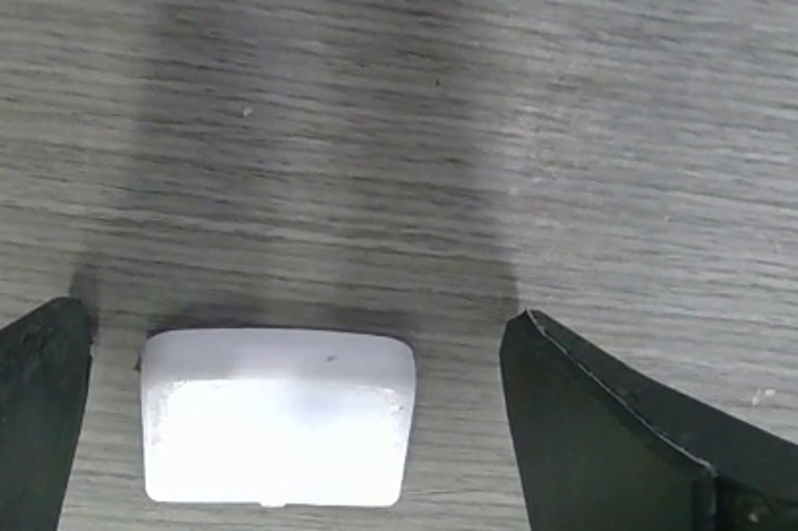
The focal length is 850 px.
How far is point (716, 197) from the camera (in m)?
0.149
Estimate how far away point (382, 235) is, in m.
0.149
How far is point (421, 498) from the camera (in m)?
0.171
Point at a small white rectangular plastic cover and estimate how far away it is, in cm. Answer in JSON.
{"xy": [274, 404], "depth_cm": 15.1}
